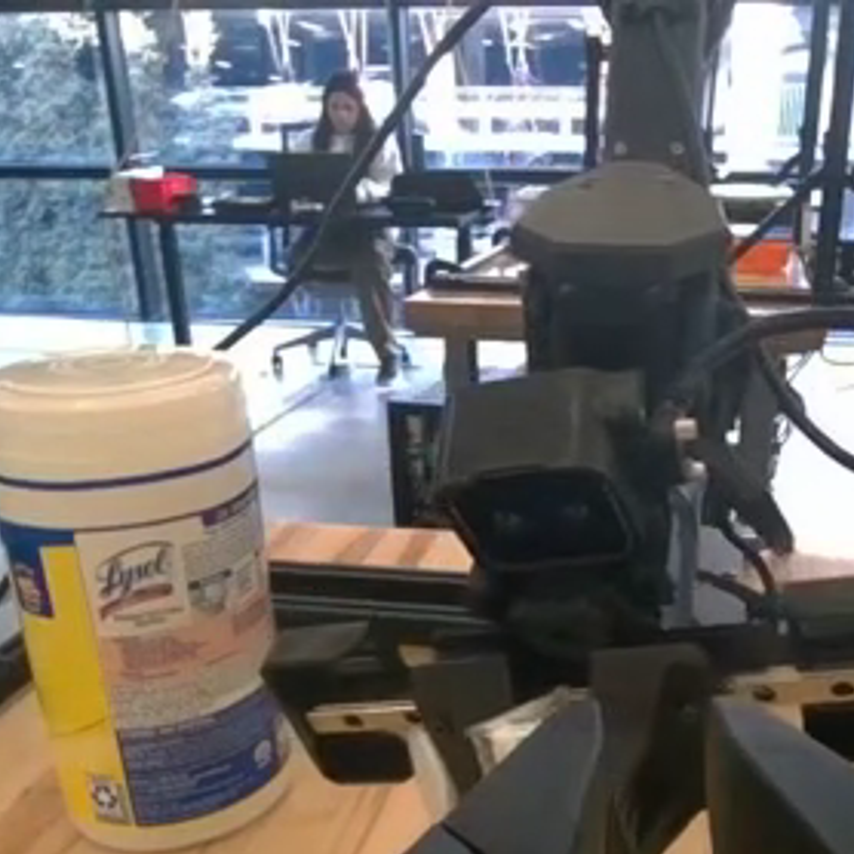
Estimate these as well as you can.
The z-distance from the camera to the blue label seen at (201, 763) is 0.449 m.
